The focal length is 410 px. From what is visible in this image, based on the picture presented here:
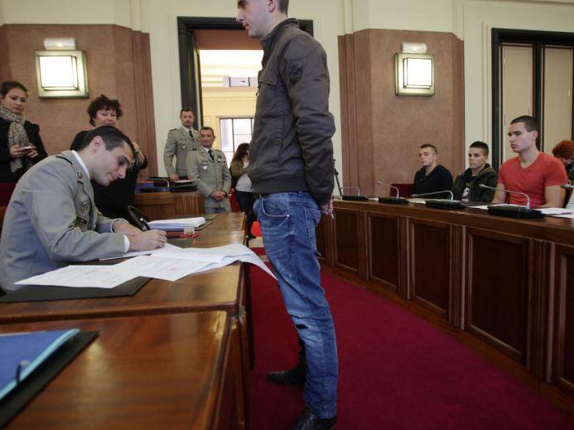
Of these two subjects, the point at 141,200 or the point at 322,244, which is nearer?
the point at 141,200

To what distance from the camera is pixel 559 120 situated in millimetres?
6221

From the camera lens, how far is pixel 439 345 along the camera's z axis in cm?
228

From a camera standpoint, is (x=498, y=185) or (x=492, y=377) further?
(x=498, y=185)

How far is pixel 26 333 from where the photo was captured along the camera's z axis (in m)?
0.55

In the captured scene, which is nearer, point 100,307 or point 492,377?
point 100,307

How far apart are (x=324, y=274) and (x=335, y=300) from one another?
2.77 ft

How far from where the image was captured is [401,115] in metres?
5.10

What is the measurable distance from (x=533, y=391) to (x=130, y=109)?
14.3ft

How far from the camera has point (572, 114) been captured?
20.4ft

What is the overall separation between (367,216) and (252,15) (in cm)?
204

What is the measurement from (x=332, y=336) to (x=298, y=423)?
35 centimetres

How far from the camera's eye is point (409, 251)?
2732mm

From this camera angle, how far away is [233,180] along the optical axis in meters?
5.97

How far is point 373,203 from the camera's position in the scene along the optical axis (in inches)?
124

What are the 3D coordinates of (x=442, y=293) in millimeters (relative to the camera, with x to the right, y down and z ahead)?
(913, 464, 2432)

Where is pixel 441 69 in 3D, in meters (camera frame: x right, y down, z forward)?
(1.94, -1.84, 5.21)

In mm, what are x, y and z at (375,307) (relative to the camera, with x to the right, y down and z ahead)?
(617, 651, 2886)

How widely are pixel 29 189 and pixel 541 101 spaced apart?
6.78 m

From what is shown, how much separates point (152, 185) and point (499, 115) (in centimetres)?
499

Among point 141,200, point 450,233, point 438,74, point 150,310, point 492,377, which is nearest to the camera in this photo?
point 150,310

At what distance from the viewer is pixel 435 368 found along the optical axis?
2035 millimetres

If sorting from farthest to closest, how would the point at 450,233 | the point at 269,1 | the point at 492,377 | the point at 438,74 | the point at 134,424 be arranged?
the point at 438,74
the point at 450,233
the point at 492,377
the point at 269,1
the point at 134,424
